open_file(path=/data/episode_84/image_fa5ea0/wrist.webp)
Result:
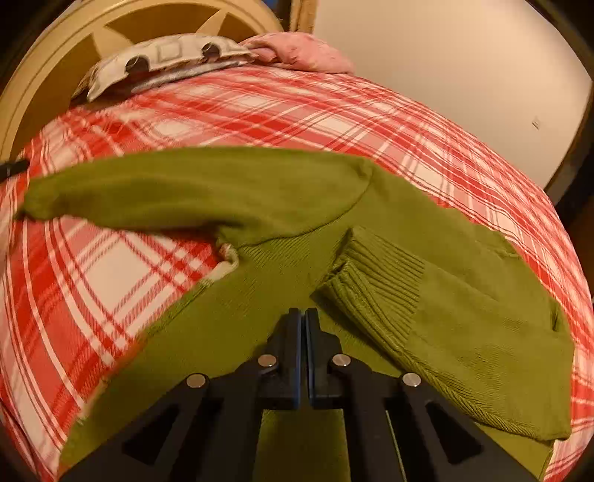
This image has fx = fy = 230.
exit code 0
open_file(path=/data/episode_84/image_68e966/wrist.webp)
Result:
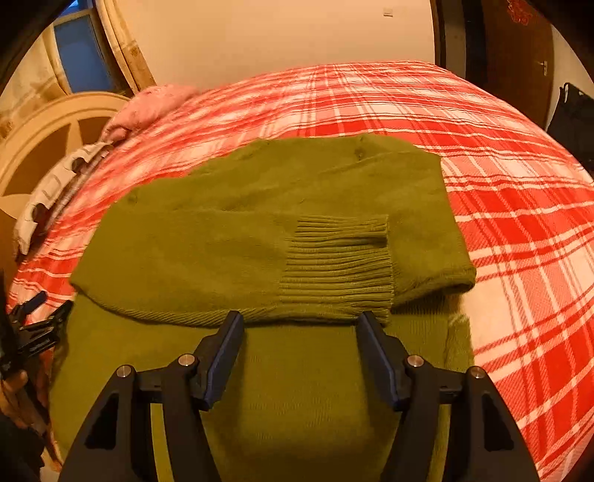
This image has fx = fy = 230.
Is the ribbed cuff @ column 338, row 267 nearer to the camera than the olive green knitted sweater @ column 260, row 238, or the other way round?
ribbed cuff
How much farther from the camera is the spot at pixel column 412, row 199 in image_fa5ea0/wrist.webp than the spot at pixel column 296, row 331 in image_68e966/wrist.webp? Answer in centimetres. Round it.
8
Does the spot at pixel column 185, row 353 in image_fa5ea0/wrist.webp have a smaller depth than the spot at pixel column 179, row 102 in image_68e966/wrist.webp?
yes
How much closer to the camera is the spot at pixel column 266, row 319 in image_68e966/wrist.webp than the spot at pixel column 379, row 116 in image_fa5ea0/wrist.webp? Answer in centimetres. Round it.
28
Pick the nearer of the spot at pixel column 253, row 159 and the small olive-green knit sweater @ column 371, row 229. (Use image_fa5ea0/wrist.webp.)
small olive-green knit sweater @ column 371, row 229
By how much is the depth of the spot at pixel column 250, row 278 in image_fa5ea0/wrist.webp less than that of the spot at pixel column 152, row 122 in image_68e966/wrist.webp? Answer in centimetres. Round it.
63
